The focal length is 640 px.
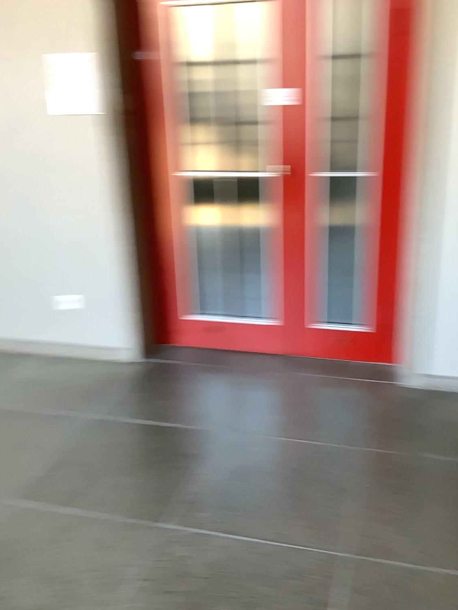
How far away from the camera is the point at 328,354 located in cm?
374

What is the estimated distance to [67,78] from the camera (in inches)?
132

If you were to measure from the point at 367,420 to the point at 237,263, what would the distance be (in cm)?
123

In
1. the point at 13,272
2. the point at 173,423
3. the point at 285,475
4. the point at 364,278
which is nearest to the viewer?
the point at 285,475

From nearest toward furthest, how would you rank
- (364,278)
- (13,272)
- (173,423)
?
(173,423)
(364,278)
(13,272)

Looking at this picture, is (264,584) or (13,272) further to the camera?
(13,272)

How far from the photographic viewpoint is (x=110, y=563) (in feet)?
7.29

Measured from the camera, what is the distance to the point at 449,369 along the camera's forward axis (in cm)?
351

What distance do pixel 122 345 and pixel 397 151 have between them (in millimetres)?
1968

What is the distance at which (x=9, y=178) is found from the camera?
3632 millimetres

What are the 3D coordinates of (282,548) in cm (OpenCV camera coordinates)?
(19, 85, 226)

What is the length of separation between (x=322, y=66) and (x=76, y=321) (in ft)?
6.61

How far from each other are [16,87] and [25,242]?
0.85m

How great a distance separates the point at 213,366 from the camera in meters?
3.72

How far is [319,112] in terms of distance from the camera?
3.31m

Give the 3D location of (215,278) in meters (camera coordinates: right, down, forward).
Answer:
(-0.08, -0.16, 3.85)

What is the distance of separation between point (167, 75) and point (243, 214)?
33.2 inches

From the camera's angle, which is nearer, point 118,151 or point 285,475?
point 285,475

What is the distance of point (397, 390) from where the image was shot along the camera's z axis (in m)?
3.34

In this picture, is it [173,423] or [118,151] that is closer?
[173,423]

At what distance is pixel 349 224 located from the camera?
346 cm

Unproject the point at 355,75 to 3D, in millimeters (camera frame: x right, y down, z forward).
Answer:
(635, -1153, 3212)

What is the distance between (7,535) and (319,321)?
2035 mm
